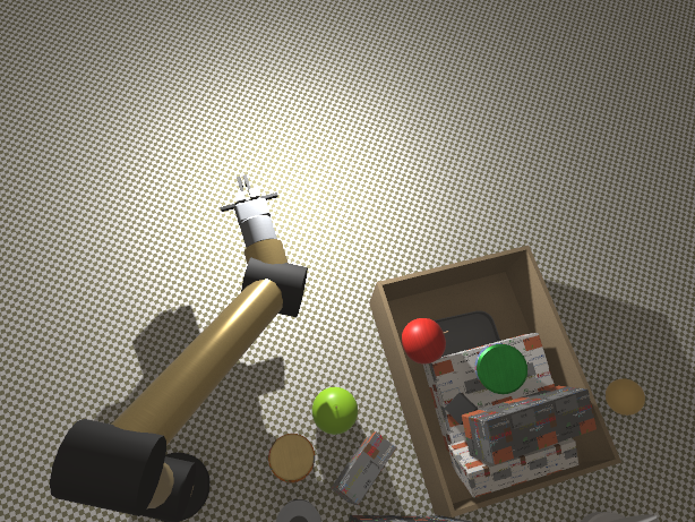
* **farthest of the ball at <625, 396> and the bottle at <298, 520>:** The ball
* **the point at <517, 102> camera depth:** 1341 millimetres
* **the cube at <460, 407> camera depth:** 942 millimetres
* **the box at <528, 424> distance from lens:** 886 millimetres
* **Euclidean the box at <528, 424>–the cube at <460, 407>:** 111 millimetres
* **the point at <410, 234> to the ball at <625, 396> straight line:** 504 millimetres
